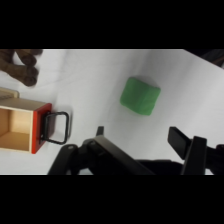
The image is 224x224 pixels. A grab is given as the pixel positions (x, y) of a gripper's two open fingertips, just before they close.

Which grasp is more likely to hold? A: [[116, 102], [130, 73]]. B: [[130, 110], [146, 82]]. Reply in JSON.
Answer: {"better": "B", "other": "slips"}

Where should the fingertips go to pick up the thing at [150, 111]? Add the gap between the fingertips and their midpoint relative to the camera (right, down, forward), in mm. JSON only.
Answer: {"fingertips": [[133, 112], [145, 81]], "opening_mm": 90, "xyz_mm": [75, -45, 337]}

